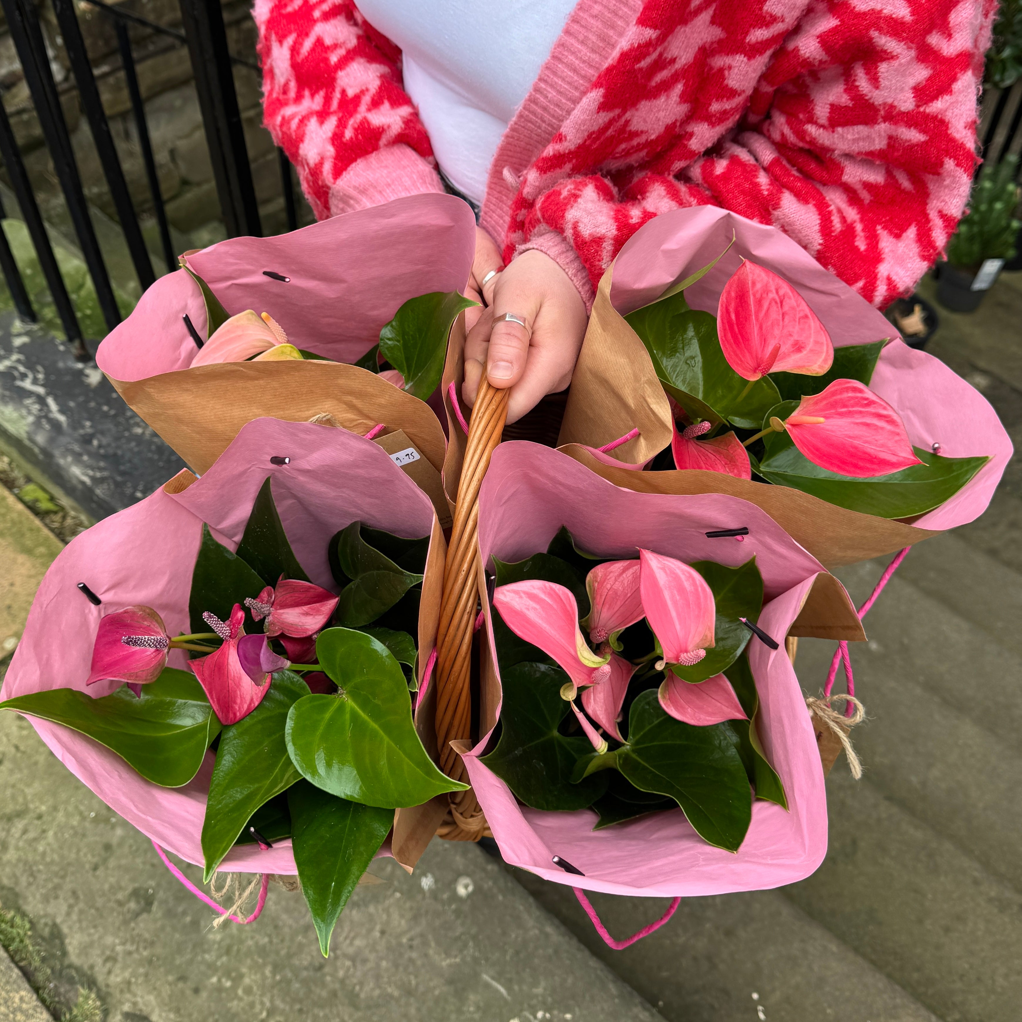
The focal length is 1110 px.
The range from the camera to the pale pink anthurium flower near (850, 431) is 63.7 cm.
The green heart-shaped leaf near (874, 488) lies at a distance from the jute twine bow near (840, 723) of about 16.2 cm.
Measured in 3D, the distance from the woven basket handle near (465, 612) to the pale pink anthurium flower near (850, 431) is 24.5 cm.
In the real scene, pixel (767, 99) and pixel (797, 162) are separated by 5.1 cm, point to point.
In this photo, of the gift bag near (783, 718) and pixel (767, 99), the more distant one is pixel (767, 99).
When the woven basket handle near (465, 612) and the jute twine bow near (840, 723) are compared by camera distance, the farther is the jute twine bow.
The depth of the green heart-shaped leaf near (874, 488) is 70.7 cm.
